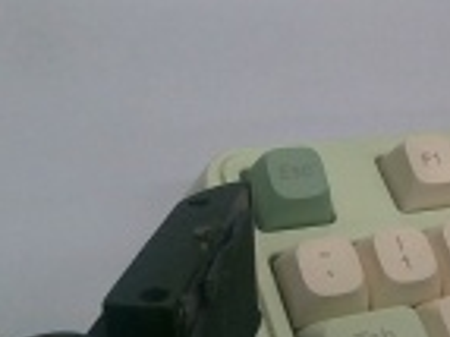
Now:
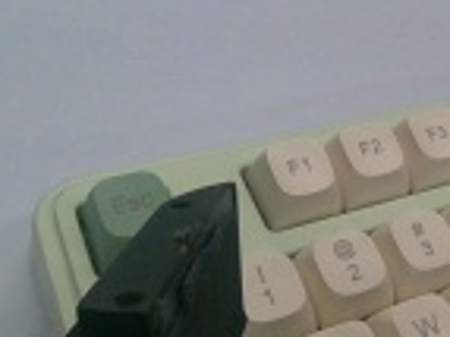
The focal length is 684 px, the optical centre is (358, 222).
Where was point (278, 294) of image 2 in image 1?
[414, 261]
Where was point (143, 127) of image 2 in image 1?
[271, 118]
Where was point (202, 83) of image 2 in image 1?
[322, 86]
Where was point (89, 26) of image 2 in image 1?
[225, 26]
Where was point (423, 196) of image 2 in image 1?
out of view
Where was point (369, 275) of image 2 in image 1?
out of view
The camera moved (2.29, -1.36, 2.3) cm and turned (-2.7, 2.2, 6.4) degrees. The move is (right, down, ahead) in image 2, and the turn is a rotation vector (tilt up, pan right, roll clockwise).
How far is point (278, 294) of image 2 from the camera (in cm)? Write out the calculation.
In image 1: (414, 261)
Lens distortion: small
Corrected for the turn = (414, 261) rotated by (2.7, -2.2, -6.4) degrees = (390, 224)
Shift in x = 390 − 278 = 112 px
Pixels from centre = 390 − 358 = 32 px
Depth = (focal length × move right − pixels from centre × move ahead) / shift = (684 × 2.29 − 32 × 2.3) / 112 = (1566.36 − 73.6) / 112 = 1492.76 / 112 = 13.3 cm
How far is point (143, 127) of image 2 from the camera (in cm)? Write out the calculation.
In image 1: (271, 118)
Lens distortion: small
Corrected for the turn = (271, 118) rotated by (2.7, -2.2, -6.4) degrees = (230, 96)
Shift in x = 230 − 143 = 87 px
Pixels from centre = 230 − 358 = -128 px
Depth = (focal length × move right − pixels from centre × move ahead) / shift = (684 × 2.29 − (-128) × 2.3) / 87 = (1566.36 − (-294.4)) / 87 = 1860.76 / 87 = 21.4 cm
